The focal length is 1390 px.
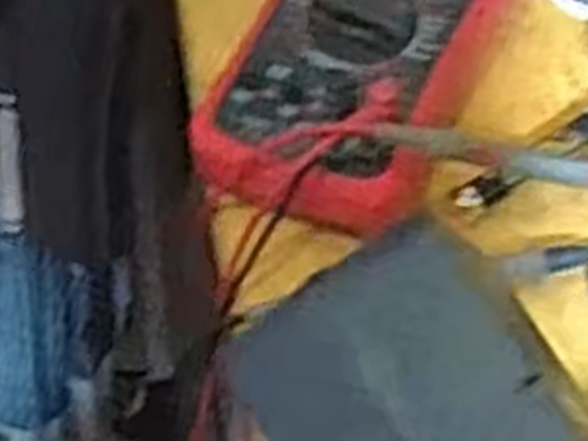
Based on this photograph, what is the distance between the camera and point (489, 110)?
1.846 feet

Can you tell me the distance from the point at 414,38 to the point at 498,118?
5.4 centimetres

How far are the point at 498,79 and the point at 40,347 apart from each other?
32.8 centimetres

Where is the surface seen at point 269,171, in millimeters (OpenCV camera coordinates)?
(-9, -18, 501)

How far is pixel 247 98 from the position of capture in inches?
20.72

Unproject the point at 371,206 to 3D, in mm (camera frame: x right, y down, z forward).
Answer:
(28, -5, 500)

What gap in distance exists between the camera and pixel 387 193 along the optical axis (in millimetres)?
501

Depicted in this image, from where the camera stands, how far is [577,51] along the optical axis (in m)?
0.581

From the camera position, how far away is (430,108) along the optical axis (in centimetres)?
52.7

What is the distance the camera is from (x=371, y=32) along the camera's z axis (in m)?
0.536

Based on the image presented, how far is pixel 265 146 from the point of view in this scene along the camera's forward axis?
50.5 cm

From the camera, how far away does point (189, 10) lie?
60.8cm

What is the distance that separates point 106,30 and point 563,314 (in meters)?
0.238

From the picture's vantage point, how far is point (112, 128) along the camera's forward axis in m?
0.634

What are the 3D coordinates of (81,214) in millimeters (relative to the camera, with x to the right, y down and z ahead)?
(-102, -3, 673)
